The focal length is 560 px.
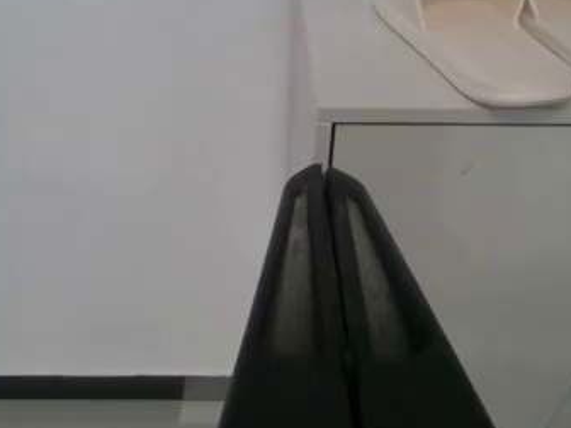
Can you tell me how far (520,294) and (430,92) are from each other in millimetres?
214

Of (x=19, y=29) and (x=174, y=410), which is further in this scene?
(x=174, y=410)

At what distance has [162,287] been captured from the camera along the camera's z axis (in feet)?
2.904

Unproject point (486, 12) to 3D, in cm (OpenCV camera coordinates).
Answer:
(15.5, -15.6, 42.7)

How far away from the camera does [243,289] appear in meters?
0.875

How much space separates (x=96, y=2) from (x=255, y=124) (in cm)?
23.2

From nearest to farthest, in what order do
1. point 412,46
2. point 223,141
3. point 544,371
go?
point 412,46 → point 544,371 → point 223,141

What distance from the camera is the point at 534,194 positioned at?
0.399 m

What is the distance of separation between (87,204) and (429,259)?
0.519 meters

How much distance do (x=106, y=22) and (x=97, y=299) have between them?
465 mm

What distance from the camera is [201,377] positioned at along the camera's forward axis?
3.416 feet

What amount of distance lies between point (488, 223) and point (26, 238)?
2.175ft

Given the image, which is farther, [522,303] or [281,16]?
[281,16]

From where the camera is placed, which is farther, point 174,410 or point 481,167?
point 174,410

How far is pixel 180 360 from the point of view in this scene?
101.2 cm

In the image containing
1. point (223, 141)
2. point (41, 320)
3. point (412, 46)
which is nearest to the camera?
point (412, 46)

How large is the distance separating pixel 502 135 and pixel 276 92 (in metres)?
0.364

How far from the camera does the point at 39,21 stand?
611 millimetres

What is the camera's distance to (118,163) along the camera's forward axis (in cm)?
73.1

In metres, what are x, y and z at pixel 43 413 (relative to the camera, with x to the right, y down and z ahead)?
(-0.460, 0.378, 1.033)

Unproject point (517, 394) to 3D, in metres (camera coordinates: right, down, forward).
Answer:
(0.244, 0.191, 0.584)

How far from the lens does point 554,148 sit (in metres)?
0.373

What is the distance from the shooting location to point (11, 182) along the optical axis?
2.431ft
